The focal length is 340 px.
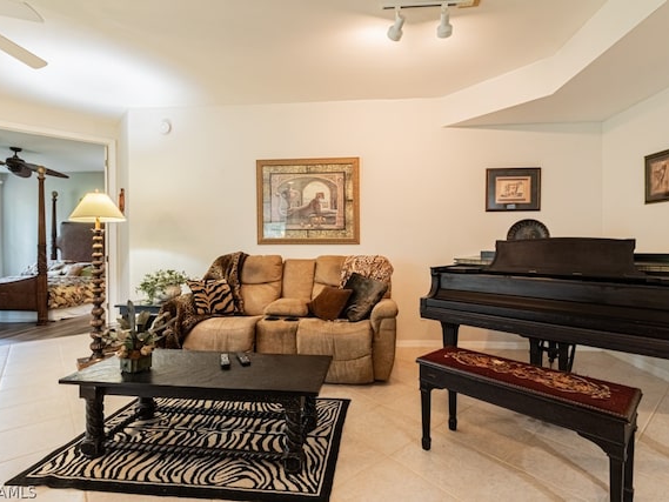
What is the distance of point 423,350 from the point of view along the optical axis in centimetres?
362

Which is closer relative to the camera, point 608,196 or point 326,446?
point 326,446

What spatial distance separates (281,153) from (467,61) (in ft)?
6.66

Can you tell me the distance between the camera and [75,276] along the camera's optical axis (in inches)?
227

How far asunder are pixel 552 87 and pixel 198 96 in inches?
133

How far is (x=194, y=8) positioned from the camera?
223cm

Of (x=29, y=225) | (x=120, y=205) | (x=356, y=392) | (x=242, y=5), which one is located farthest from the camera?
(x=29, y=225)

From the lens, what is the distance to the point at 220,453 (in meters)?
1.76

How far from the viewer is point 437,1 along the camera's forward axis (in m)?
2.16

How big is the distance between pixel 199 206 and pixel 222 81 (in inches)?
54.8

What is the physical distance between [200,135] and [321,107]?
4.71ft

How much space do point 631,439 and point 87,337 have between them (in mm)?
4947

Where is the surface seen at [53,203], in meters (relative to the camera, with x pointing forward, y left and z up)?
(6.56, 5.46, 0.91)

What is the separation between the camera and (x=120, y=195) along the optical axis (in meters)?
4.27

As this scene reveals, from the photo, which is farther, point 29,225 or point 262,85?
point 29,225

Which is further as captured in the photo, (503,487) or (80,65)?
(80,65)

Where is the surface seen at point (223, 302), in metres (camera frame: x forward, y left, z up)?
(3.19, 1.03, -0.48)

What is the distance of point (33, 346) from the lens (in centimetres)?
373

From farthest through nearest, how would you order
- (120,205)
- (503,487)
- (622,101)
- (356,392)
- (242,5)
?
(120,205)
(622,101)
(356,392)
(242,5)
(503,487)

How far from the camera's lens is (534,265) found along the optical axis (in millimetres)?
2216

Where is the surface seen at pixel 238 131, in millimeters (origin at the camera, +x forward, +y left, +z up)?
(3914, 1108, 1373)

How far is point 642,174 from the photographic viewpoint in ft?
10.4

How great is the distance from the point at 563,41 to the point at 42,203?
20.6 feet
